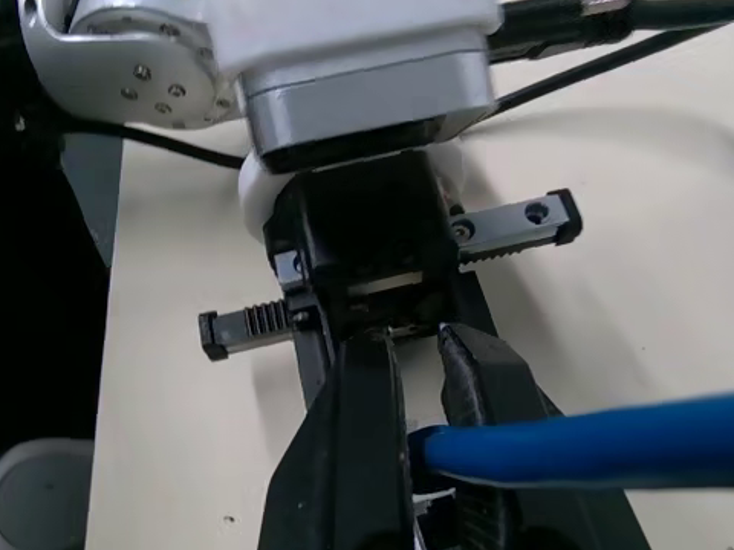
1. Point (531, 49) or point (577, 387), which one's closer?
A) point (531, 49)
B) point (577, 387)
A
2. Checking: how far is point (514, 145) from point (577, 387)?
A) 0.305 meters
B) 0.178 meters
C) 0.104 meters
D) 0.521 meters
C
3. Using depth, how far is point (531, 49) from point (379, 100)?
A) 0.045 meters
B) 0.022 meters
A
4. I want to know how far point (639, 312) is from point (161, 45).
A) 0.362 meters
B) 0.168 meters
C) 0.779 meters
B
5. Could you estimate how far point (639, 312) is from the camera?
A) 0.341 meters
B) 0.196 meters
B
